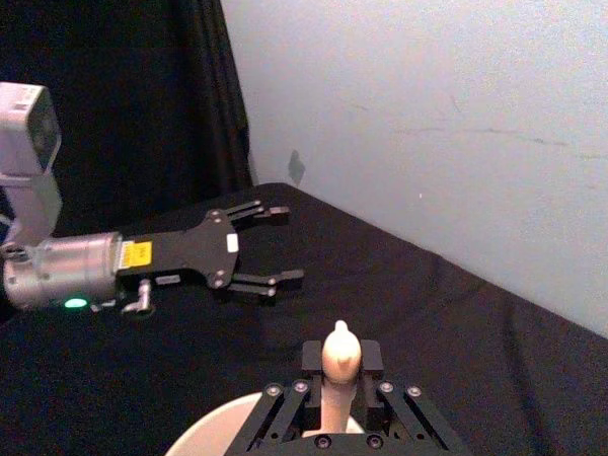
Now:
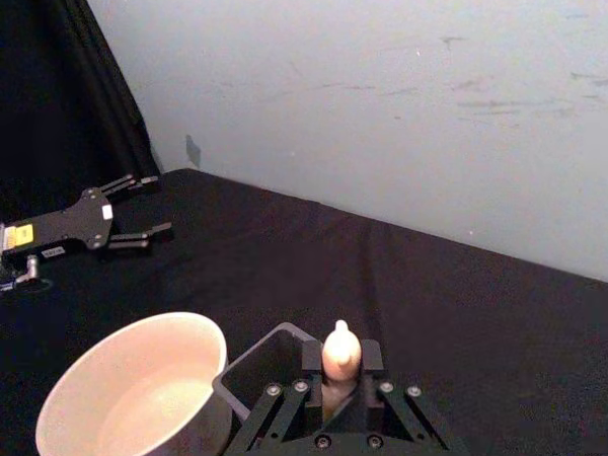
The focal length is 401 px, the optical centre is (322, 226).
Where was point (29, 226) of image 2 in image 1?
[148, 245]
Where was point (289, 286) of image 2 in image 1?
[416, 363]
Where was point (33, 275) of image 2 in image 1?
[145, 305]
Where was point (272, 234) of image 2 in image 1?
[388, 286]
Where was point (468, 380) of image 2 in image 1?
out of view
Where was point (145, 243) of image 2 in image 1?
[272, 291]
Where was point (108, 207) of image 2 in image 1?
[234, 237]
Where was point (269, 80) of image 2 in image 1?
[414, 112]
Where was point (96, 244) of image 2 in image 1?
[218, 282]
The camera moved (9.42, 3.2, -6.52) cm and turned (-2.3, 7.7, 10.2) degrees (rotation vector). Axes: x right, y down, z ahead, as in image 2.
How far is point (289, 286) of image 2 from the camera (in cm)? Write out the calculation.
Same point in image 1: (416, 363)
Lens distortion: small
Without the rotation = (416, 363) rotated by (2.3, -7.7, -10.2) degrees = (380, 329)
Disparity in x = 380 − 289 = 91 px
Pixels from centre = 380 − 322 = 58 px
Depth = (focal length × move right − pixels from centre × move ahead) ÷ disparity = (401 × 9.42 − 58 × (-6.52)) ÷ 91 = (3777.42 − (-378.16)) ÷ 91 = 4155.58 ÷ 91 = 45.7 cm
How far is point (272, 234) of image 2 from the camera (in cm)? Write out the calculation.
Same point in image 1: (388, 286)
Lens distortion: small
Without the rotation = (388, 286) rotated by (2.3, -7.7, -10.2) degrees = (342, 261)
Disparity in x = 342 − 272 = 70 px
Pixels from centre = 342 − 322 = 20 px
Depth = (focal length × move right − pixels from centre × move ahead) ÷ disparity = (401 × 9.42 − 20 × (-6.52)) ÷ 70 = (3777.42 − (-130.4)) ÷ 70 = 3907.82 ÷ 70 = 55.8 cm
